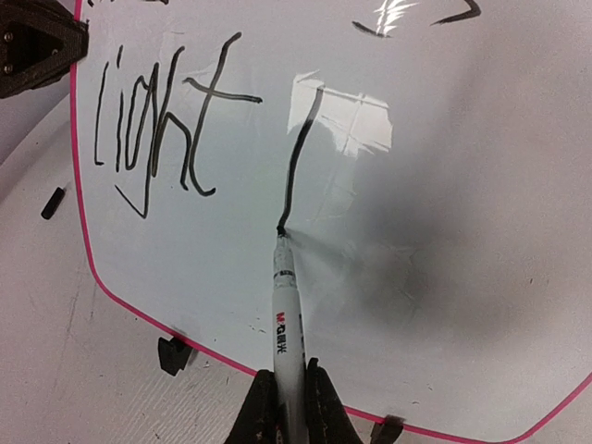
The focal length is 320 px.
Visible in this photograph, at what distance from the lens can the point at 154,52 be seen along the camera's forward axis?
0.411ft

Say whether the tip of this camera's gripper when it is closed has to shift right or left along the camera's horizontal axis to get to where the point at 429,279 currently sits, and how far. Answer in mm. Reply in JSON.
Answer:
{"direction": "right", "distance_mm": 57}

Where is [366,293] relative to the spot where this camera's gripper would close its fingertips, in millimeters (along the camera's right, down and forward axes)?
(32, -19, 44)

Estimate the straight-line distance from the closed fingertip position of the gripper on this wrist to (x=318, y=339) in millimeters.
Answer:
68

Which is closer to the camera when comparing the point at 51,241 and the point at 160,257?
the point at 160,257

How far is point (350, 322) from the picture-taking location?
14.8cm

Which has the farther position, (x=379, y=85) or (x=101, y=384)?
(x=101, y=384)

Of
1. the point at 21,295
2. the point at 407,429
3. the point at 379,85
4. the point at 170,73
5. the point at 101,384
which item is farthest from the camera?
the point at 21,295

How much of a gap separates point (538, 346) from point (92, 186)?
0.271 m

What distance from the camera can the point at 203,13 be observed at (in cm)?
11.1

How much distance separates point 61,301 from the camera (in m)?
0.259

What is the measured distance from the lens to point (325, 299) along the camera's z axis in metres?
0.147

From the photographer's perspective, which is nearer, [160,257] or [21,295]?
[160,257]

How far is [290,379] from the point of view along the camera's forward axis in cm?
8.3

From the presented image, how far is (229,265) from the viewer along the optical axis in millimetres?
160

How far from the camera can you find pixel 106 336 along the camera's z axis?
24.0 cm

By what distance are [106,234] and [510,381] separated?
262 mm

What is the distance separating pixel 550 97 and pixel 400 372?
0.147 m

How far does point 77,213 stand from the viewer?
308 millimetres

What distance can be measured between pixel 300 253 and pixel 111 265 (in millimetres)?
147

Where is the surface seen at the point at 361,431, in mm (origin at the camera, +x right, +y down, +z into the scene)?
(51, 149, 191)

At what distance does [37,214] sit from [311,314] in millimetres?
372

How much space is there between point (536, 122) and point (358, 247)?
8.7 centimetres

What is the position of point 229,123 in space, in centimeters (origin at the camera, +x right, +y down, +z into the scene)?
(-2.5, -4.1, 12.8)

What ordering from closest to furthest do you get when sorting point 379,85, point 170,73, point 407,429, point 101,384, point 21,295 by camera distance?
point 379,85
point 170,73
point 407,429
point 101,384
point 21,295

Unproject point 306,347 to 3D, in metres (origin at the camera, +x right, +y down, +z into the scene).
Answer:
(0.009, 0.068, 0.166)

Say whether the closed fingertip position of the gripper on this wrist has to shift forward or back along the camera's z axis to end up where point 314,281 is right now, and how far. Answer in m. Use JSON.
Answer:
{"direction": "forward", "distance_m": 0.052}
